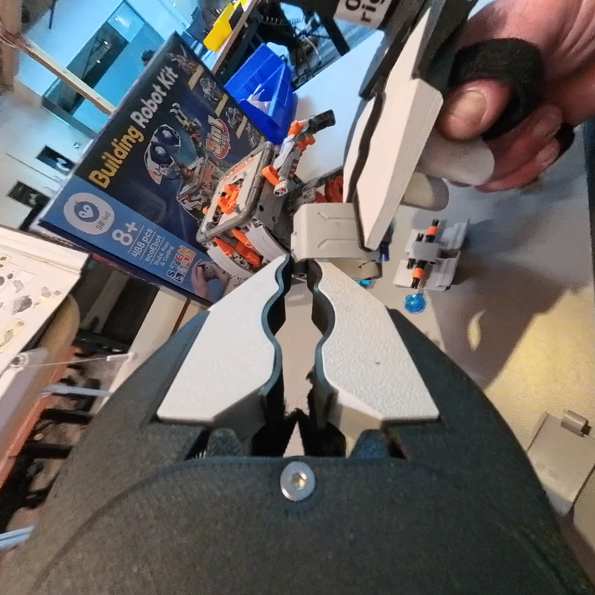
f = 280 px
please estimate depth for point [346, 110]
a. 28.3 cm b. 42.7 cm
b
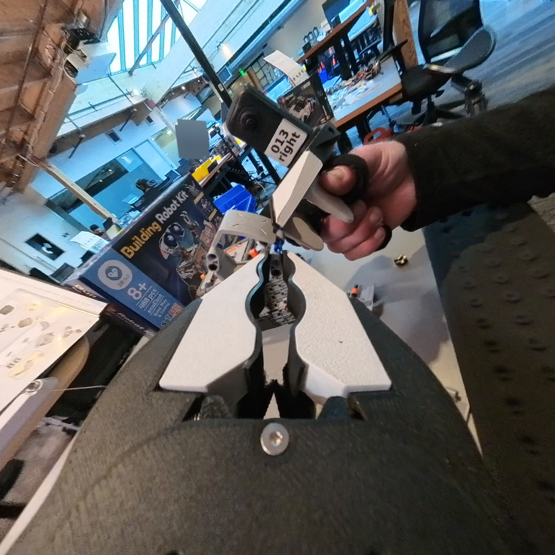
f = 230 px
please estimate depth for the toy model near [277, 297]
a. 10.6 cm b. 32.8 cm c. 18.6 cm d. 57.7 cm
b
